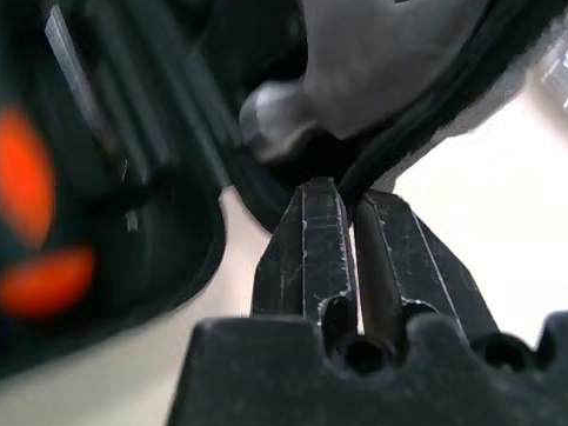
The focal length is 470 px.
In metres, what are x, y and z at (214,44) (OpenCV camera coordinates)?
(-0.022, -0.053, 0.144)

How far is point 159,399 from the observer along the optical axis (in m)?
0.133

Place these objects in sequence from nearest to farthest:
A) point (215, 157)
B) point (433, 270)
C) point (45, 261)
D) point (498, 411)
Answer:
1. point (498, 411)
2. point (433, 270)
3. point (45, 261)
4. point (215, 157)

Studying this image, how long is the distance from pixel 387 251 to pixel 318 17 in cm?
6.0

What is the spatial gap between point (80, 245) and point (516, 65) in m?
0.106

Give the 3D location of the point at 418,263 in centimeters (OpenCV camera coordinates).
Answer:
(2.1, 0.8, 7.3)

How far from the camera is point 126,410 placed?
0.129 metres

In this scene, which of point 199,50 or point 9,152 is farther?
point 199,50

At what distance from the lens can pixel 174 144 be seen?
13.3 cm

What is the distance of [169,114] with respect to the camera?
136 millimetres

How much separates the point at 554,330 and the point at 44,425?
0.384ft

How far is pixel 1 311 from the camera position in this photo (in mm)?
111

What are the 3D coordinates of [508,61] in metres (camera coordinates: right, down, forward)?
(0.042, -0.028, 0.083)

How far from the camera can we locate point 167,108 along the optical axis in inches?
5.37

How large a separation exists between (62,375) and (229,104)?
0.087m

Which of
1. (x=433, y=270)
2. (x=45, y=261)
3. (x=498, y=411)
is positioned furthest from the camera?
(x=45, y=261)

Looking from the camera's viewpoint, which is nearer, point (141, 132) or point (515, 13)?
point (515, 13)

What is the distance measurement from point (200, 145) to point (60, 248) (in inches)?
1.77

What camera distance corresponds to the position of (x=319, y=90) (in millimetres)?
115

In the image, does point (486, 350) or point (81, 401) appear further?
point (81, 401)

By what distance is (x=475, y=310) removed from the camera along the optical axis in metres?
0.066

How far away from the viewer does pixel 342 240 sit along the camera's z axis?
77mm
